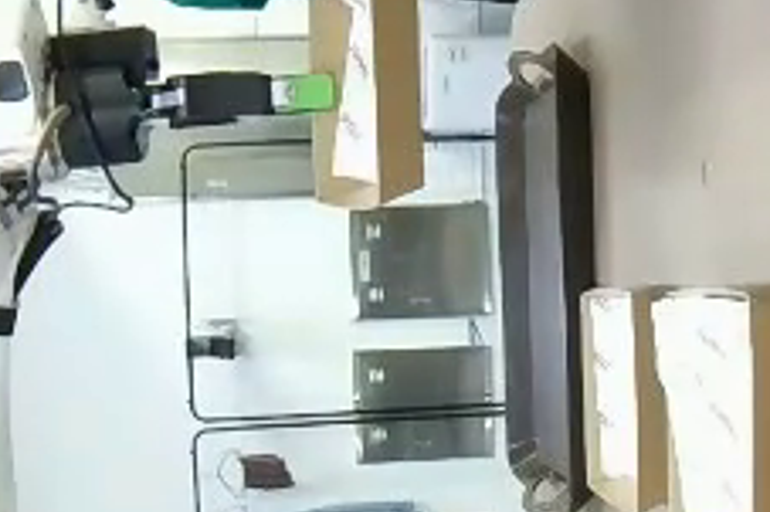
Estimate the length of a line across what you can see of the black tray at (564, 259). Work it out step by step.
Actual span ~ 39.8 cm
Edge pixels: (540, 56), (556, 510)
Span in pixels = sqrt((556 - 540)**2 + (510 - 56)**2) = 454 px
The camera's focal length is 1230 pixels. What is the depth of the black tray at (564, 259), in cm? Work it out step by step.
Distance from the camera = focal length * actual span / span in pixels = 1230 * 39.8 / 454 = 107.8 cm
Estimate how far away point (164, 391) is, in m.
4.430
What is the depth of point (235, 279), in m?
4.486
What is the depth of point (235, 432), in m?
4.514
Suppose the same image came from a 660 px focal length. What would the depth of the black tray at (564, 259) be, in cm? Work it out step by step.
Distance from the camera = focal length * actual span / span in pixels = 660 * 39.8 / 454 = 57.9 cm
